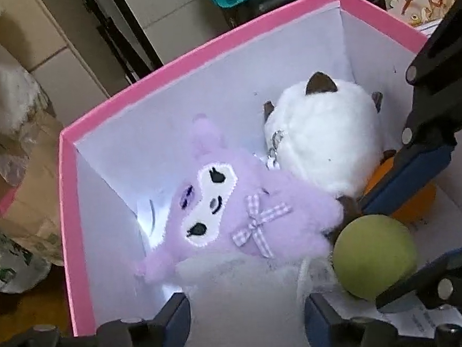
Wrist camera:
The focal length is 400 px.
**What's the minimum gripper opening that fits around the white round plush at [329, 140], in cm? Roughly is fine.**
7 cm or so.

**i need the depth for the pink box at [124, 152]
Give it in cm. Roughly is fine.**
Approximately 26 cm.

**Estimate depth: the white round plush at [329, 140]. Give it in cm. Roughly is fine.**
Looks like 22 cm.

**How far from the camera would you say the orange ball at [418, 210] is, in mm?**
221 mm from the camera.

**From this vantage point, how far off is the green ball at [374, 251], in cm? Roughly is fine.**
I'd estimate 16 cm.

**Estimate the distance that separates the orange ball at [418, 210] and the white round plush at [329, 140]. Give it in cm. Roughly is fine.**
About 7 cm apart.

